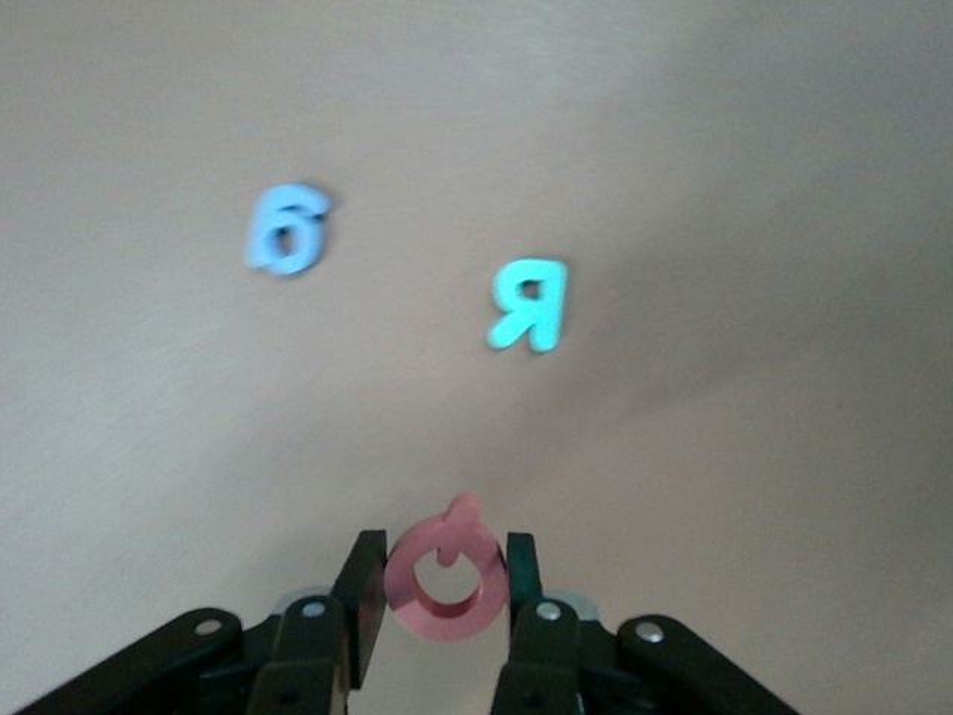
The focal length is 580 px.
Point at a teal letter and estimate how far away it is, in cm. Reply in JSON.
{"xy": [538, 313], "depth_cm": 21.9}
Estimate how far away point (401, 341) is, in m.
0.230
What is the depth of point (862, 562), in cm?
25.2
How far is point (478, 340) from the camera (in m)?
0.229
